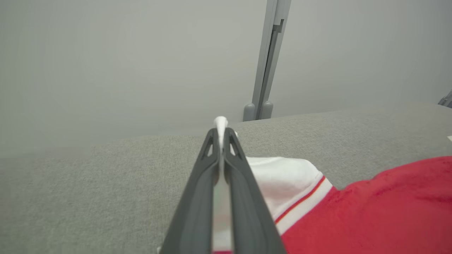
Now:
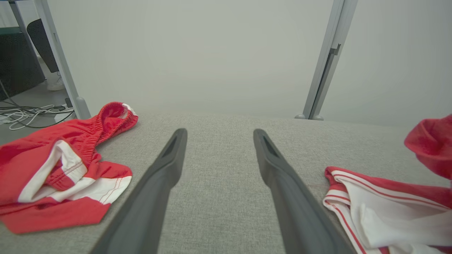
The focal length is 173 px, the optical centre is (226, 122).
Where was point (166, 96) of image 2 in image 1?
[69, 110]
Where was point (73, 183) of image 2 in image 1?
out of view
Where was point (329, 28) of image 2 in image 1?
out of view
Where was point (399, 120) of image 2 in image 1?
[339, 92]
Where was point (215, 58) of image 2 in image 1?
[129, 48]
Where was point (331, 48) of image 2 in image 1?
[274, 25]
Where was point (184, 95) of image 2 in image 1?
[97, 104]
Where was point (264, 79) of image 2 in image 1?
[203, 69]
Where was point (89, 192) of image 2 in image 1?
out of view
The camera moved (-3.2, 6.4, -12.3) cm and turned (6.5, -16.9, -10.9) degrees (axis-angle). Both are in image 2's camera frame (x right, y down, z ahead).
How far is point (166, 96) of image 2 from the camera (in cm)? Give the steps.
Match in image 1: (69, 110)
Lens distortion: too large to triangulate
Depth ≈ 70.3 cm
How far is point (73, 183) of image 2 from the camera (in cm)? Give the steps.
Match in image 1: out of view, so can't triangulate
Depth ≈ 19.0 cm
